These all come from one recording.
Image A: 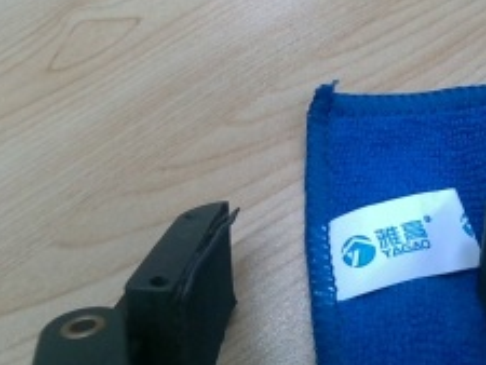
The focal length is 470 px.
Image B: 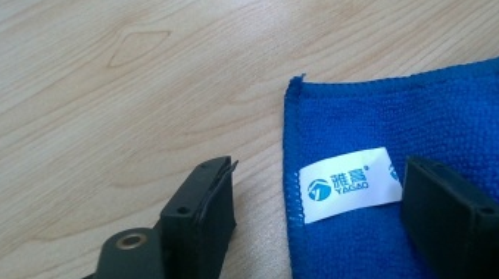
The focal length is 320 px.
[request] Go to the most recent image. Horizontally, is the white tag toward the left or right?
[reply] Right.
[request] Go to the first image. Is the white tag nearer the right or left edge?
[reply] Right.
